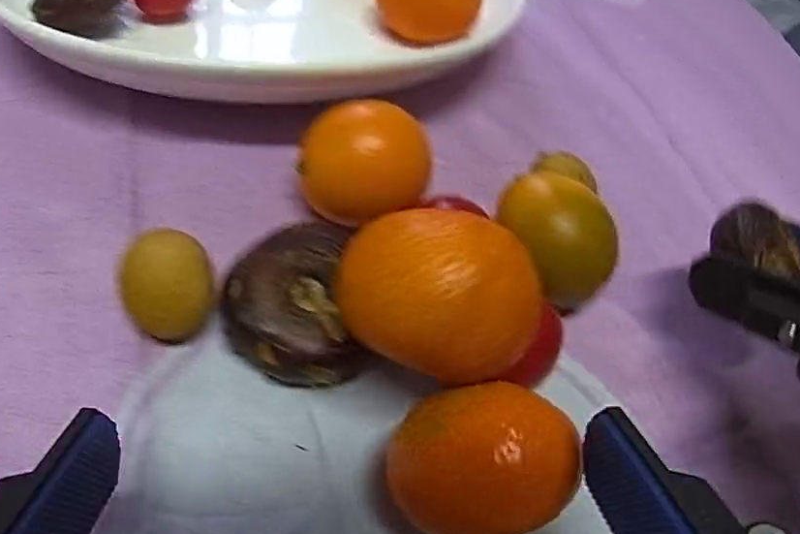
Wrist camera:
Suppose the large orange mandarin at [442, 291] gets carried past the small yellow fruit at [167, 273] to its far side. Would it go left or right across the image?
=> left
To give the large orange mandarin at [442, 291] more sideways clearance from the small yellow fruit at [167, 273], which way should the large orange mandarin at [442, 291] be slid in the image, right or left?
=> right
